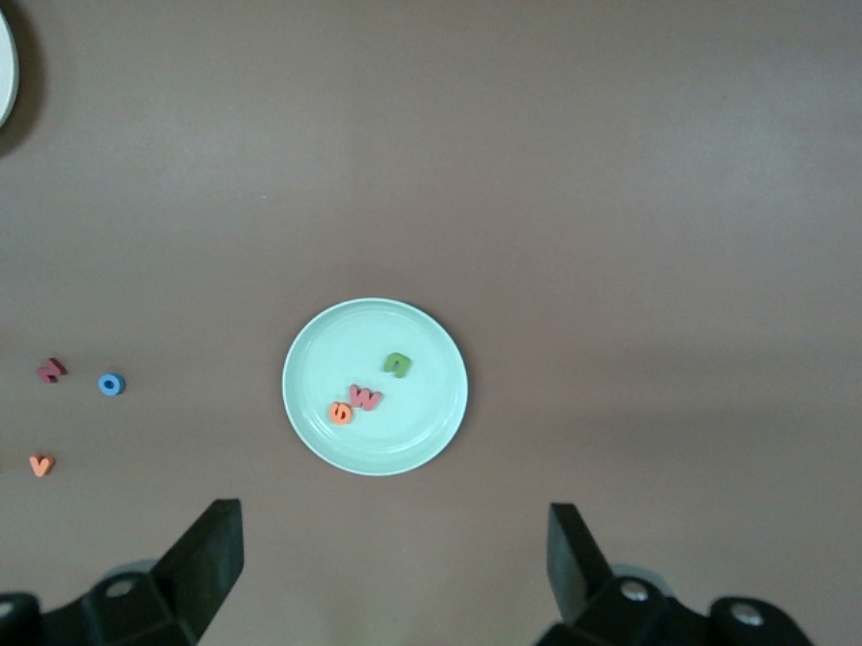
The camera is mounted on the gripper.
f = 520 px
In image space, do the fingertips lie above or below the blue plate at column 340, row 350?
Below
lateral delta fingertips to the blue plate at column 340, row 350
Left: 8.8 cm
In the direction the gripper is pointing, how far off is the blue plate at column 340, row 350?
40.9 cm
